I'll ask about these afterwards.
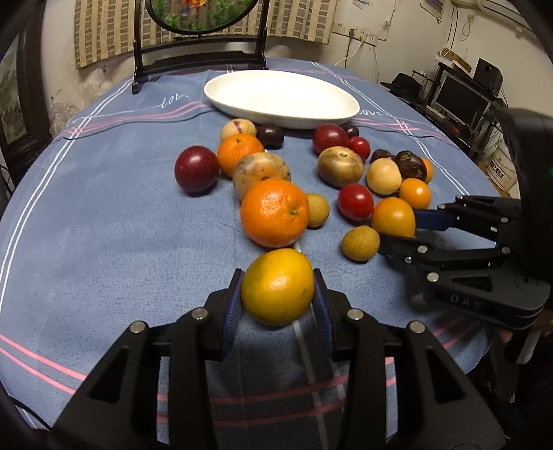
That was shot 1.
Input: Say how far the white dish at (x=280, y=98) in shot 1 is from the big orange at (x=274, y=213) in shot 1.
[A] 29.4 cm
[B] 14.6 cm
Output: [A] 29.4 cm
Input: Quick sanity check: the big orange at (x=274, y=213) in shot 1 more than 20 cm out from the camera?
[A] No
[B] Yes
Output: [A] No
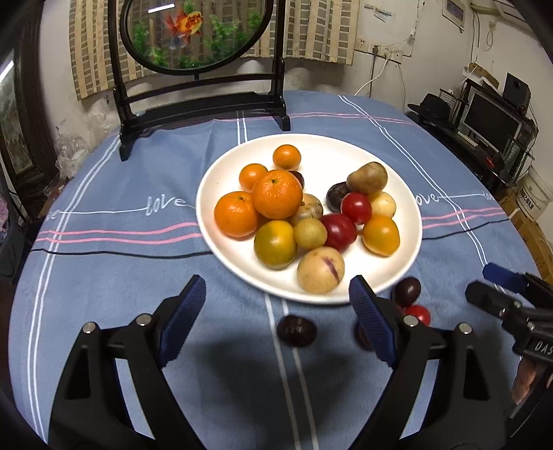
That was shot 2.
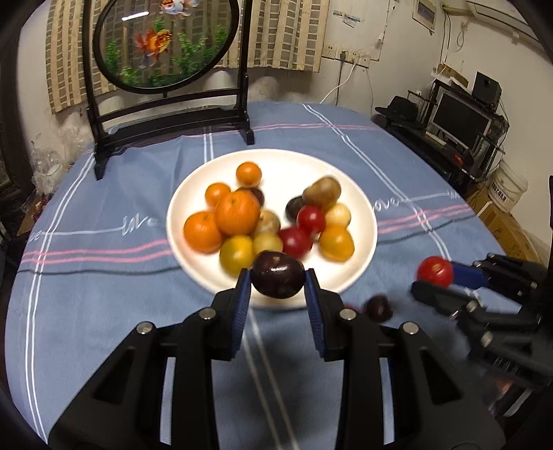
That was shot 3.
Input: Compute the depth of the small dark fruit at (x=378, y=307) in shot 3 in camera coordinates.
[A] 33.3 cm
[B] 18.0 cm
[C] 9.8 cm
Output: [B] 18.0 cm
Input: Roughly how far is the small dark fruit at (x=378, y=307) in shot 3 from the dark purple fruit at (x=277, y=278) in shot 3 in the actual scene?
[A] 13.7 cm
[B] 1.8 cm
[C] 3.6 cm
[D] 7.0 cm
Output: [A] 13.7 cm
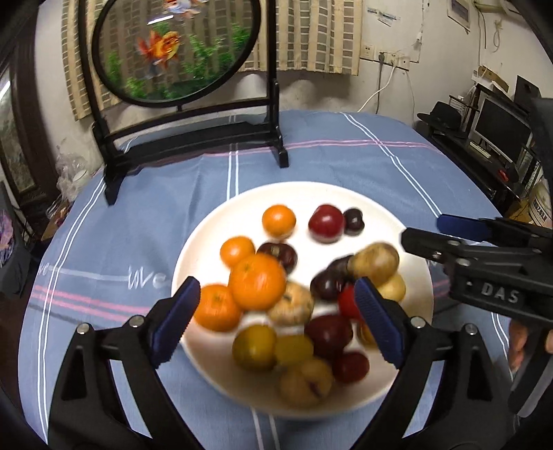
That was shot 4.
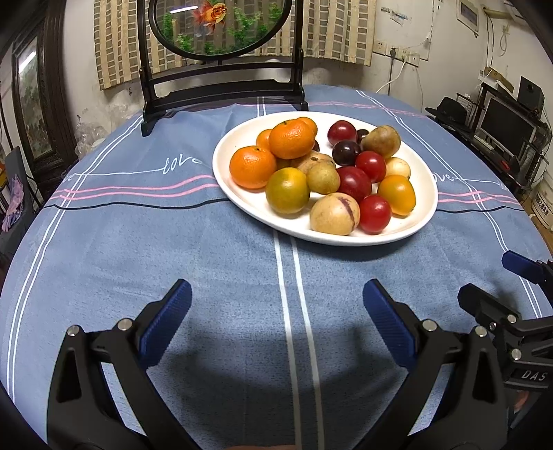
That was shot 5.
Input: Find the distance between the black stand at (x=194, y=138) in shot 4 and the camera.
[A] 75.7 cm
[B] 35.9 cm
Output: [B] 35.9 cm
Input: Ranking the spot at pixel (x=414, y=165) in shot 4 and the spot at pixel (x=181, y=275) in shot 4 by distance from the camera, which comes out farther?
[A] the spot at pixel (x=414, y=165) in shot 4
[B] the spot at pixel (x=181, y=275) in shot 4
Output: [A] the spot at pixel (x=414, y=165) in shot 4
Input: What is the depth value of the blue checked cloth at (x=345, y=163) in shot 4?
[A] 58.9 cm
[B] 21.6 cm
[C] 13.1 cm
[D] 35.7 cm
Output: [D] 35.7 cm
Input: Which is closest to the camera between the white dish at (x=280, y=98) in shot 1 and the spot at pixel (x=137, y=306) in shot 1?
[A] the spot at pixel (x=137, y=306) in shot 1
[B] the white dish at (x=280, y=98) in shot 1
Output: [A] the spot at pixel (x=137, y=306) in shot 1
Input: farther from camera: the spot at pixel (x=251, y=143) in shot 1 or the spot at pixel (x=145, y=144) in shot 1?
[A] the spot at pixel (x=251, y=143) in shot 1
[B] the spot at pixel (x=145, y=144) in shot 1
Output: [B] the spot at pixel (x=145, y=144) in shot 1
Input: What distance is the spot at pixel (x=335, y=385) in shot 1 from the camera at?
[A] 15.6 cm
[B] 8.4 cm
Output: [B] 8.4 cm
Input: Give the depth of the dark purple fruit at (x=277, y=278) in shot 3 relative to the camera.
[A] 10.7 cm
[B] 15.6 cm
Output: [A] 10.7 cm
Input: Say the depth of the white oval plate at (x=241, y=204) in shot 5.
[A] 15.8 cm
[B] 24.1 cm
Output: [A] 15.8 cm
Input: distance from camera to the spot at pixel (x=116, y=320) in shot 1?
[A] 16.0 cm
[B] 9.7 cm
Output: [B] 9.7 cm
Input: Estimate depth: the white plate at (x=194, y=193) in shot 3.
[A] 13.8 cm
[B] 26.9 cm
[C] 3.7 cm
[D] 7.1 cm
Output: [B] 26.9 cm
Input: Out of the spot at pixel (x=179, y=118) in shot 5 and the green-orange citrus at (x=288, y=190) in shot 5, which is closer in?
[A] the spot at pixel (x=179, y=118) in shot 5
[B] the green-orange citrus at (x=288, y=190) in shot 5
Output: [B] the green-orange citrus at (x=288, y=190) in shot 5
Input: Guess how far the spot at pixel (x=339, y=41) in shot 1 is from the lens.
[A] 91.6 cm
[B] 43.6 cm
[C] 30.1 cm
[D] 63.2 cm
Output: [A] 91.6 cm
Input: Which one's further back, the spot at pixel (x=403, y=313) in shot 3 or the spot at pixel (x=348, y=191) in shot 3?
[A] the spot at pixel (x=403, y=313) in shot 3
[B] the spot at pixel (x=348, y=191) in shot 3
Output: [B] the spot at pixel (x=348, y=191) in shot 3
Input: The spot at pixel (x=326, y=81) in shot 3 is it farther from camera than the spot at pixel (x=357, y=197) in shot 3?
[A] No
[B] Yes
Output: [B] Yes
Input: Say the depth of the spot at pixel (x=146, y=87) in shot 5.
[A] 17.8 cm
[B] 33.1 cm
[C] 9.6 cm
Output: [B] 33.1 cm
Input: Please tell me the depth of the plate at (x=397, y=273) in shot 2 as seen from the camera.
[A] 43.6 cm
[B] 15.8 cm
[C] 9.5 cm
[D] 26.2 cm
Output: [B] 15.8 cm
